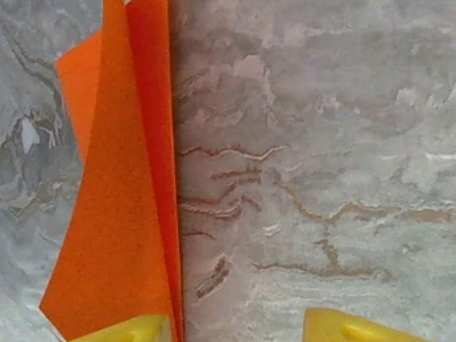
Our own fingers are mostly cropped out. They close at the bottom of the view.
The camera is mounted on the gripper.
Operator: Please report the distance between the lens and the orange paper at pixel x=117, y=267. Round it.
Robot: About 17 centimeters
Operator: teleop check: sideways distance from claw to the orange paper at pixel x=117, y=267? Round it.
Robot: 4 centimeters left
